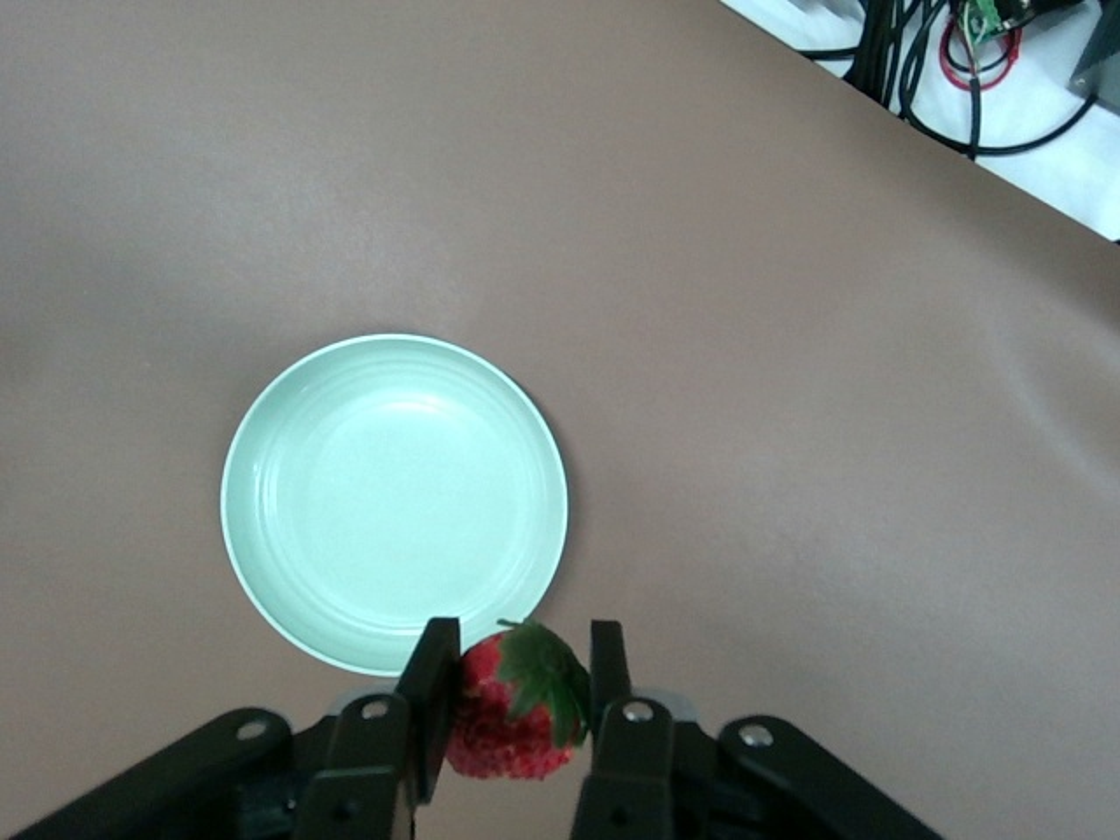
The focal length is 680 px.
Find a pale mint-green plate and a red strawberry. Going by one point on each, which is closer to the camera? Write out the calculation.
Pale mint-green plate: pixel (394, 490), depth ≈ 40.7 cm
Red strawberry: pixel (522, 707), depth ≈ 13.5 cm
Comparison: 13.5 < 40.7
Answer: red strawberry
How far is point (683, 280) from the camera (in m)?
0.411
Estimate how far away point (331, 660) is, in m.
0.393
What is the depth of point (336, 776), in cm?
9.2
